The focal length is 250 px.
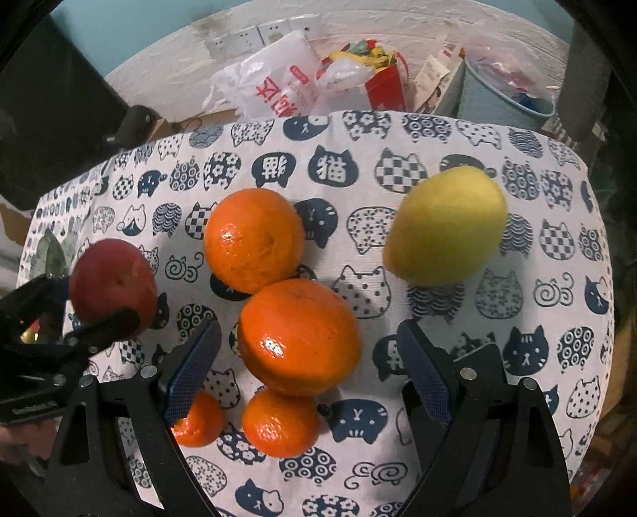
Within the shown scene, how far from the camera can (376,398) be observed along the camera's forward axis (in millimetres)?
137

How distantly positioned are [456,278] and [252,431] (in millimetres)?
140

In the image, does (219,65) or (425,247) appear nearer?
(425,247)

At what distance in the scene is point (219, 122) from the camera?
2.568 feet

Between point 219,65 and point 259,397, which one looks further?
point 219,65

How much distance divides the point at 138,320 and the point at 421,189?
0.183m

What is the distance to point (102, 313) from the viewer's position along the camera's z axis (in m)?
0.106

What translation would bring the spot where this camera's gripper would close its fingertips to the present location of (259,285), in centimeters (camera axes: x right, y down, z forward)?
(-2.9, -2.0, 1.0)

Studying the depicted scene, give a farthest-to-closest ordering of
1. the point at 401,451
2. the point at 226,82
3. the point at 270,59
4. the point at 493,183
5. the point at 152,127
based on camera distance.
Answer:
the point at 152,127
the point at 226,82
the point at 270,59
the point at 401,451
the point at 493,183

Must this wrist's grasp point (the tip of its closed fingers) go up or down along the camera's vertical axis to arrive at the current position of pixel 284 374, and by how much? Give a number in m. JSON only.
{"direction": "down", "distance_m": 0.018}

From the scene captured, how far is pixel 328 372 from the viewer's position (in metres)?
0.105

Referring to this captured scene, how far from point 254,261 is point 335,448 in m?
0.135

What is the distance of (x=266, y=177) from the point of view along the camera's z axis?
19.0 centimetres

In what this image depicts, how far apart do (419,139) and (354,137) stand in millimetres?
52

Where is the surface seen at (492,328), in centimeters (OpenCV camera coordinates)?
(12.8, 4.9, 13.0)

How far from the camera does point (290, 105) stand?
0.524 m

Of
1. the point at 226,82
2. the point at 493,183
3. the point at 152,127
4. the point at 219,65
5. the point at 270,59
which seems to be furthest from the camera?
the point at 152,127

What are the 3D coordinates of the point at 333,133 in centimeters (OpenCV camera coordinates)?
(2.0, -9.8, 17.6)

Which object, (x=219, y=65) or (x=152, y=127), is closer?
(x=219, y=65)

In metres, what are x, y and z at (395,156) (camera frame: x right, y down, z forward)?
(0.065, -0.075, 0.164)

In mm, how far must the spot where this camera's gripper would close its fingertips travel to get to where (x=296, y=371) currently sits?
31

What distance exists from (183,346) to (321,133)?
0.174m

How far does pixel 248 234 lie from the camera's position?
0.421 ft

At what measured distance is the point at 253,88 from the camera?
48.0cm

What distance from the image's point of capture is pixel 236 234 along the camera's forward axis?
0.422 ft

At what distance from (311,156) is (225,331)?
15.1 centimetres

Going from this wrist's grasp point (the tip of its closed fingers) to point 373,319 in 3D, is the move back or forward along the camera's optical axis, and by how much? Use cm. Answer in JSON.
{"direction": "forward", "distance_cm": 2.5}
